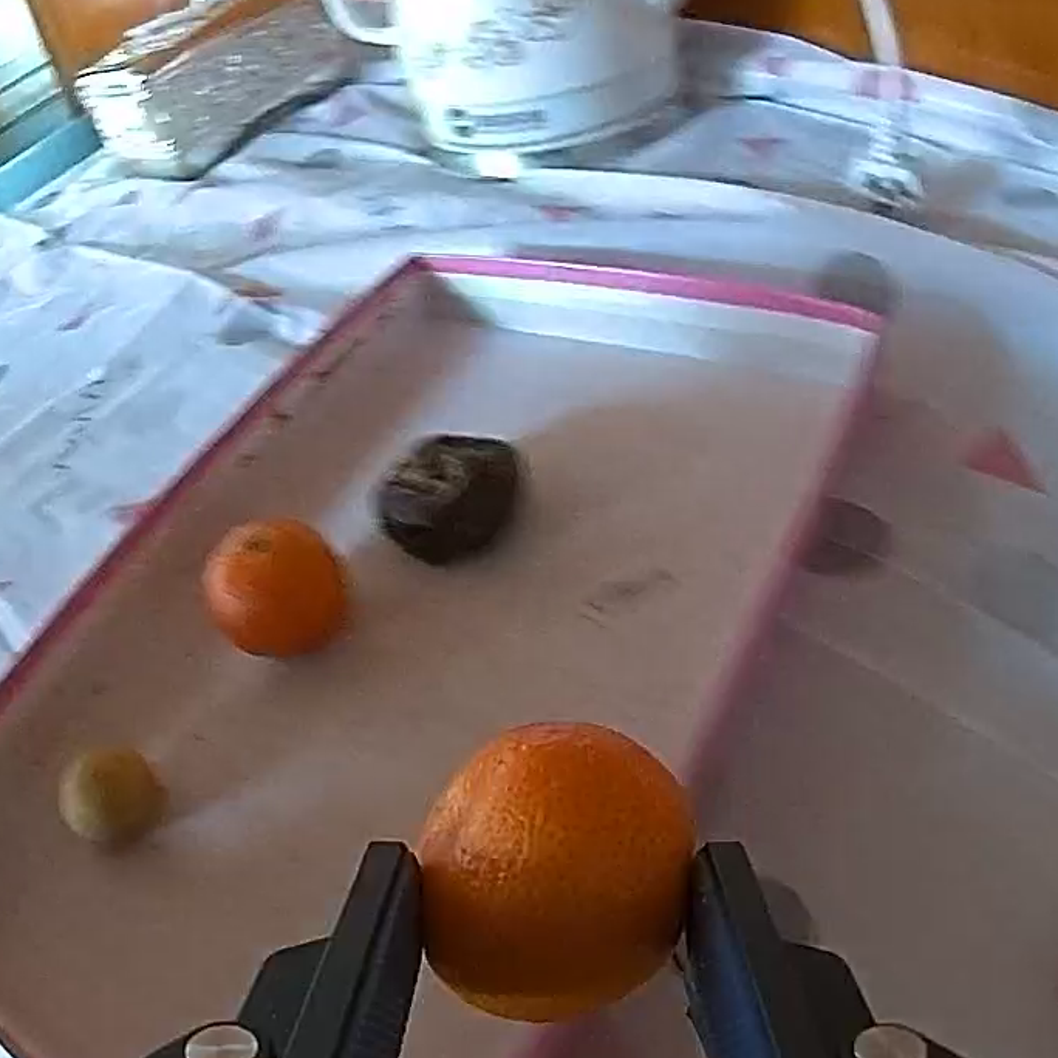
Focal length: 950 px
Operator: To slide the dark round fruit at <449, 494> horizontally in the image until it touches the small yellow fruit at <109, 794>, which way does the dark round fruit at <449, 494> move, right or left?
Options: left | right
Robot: left
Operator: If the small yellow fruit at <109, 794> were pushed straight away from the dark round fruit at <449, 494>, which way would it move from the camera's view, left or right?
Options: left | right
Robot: left
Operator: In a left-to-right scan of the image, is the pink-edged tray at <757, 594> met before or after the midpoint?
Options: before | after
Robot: after
